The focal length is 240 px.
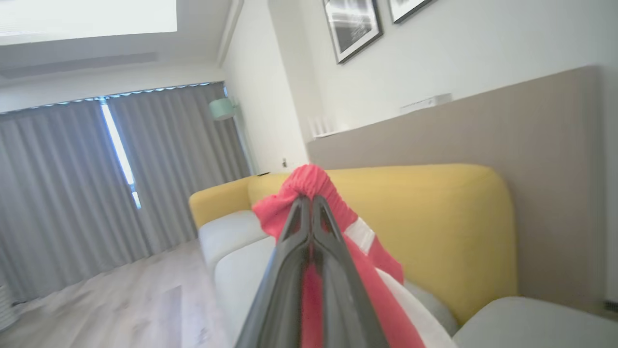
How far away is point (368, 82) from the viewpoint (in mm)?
1492

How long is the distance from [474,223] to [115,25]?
309.8 cm

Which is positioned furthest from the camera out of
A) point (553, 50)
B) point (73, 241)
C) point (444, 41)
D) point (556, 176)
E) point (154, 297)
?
point (73, 241)

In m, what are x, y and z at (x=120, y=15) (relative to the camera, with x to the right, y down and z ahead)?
(-1.671, -1.503, 1.987)

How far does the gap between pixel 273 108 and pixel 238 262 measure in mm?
1477

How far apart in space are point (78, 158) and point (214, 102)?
5.676 ft

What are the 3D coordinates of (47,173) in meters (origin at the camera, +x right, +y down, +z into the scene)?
(-2.989, -0.122, 2.549)

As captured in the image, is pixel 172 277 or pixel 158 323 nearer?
pixel 158 323

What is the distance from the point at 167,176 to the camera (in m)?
3.112

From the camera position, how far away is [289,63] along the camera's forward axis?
1.809 meters

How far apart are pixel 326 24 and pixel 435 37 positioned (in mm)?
879

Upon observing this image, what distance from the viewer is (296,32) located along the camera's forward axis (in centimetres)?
183.6

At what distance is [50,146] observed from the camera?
8.399 ft

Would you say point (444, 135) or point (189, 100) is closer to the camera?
point (444, 135)

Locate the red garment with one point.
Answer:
(309, 181)

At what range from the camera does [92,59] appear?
97.79 inches

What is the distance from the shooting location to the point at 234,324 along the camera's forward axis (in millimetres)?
817

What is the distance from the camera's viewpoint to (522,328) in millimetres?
487
